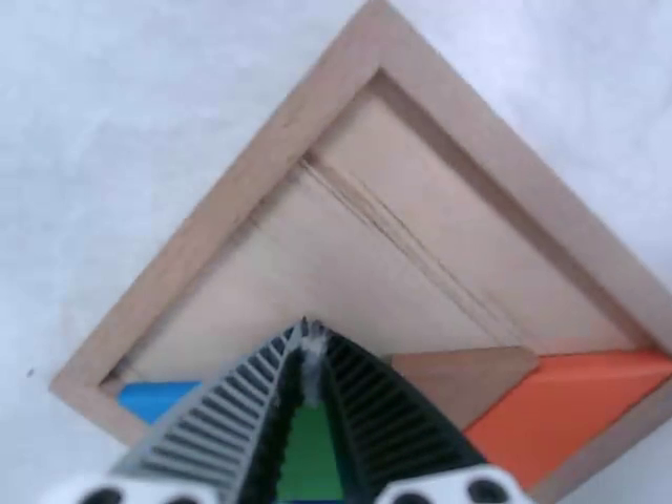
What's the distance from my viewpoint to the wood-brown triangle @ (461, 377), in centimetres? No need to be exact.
~12 centimeters
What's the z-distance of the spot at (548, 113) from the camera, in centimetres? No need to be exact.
~10 centimeters
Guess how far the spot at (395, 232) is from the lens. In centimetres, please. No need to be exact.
~12 centimeters
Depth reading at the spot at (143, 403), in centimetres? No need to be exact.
~13 centimeters
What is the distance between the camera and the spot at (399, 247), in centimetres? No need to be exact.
~12 centimeters
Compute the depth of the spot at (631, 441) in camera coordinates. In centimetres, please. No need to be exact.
~13 centimeters
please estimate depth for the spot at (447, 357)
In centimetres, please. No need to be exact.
~12 centimeters
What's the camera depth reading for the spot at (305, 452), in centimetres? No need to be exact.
~13 centimeters
